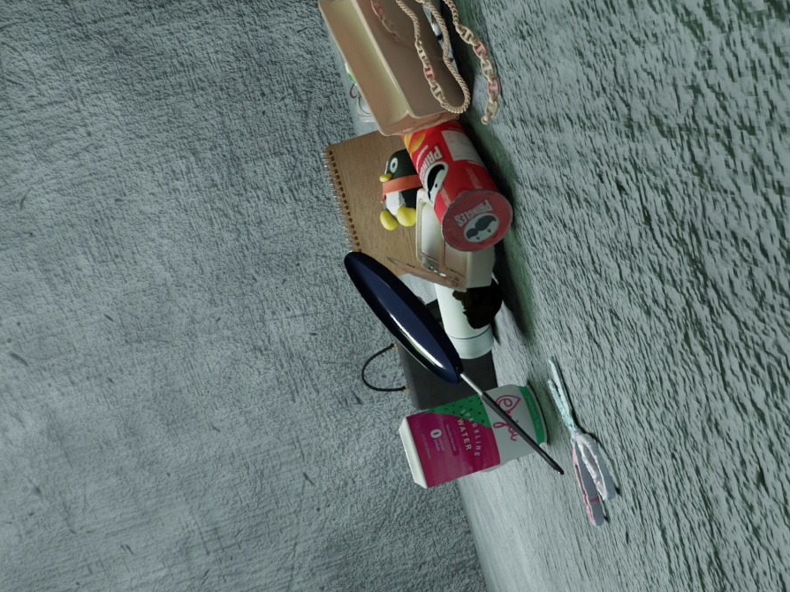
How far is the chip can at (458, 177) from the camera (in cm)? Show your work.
Edge pixels: (436, 125), (489, 247)
True size across the view ≈ 14.3 cm
Size in the image = √((489 - 436)² + (247 - 125)²) = 133 px
Focal length ≈ 810 px
Distance from the camera = focal length · true size / size in the image = 810 · 14.3 / 133 = 87.1 cm
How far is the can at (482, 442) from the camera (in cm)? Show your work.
Edge pixels: (406, 455), (542, 412)
True size across the view ≈ 17.2 cm
Size in the image = √((542 - 406)² + (455 - 412)²) = 143 px
Distance from the camera = focal length · true size / size in the image = 810 · 17.2 / 143 = 97.4 cm
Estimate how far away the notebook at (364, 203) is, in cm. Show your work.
Edge pixels: (360, 135), (400, 274)
True size across the view ≈ 21.1 cm
Size in the image = √((400 - 360)² + (274 - 135)²) = 145 px
Distance from the camera = focal length · true size / size in the image = 810 · 21.1 / 145 = 117.9 cm
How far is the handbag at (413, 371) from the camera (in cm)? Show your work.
Edge pixels: (383, 352), (497, 384)
True size across the view ≈ 18.2 cm
Size in the image = √((497 - 383)² + (384 - 352)²) = 118 px
Distance from the camera = focal length · true size / size in the image = 810 · 18.2 / 118 = 124.9 cm
